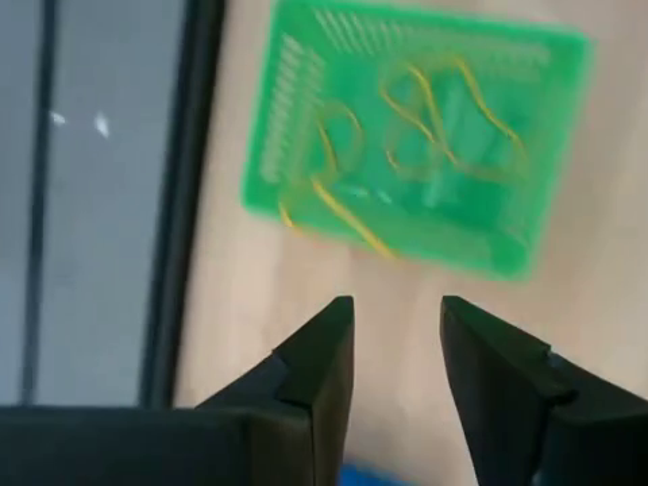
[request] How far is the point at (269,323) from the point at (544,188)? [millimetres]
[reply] ~194 millimetres
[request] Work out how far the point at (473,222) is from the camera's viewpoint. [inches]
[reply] ~9.8 inches
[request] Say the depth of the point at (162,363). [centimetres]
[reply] ~31.9 centimetres
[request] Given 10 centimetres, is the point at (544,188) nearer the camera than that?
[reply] No
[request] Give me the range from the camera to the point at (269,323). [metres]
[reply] ~0.304 metres
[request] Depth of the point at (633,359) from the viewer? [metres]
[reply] ~0.230 metres
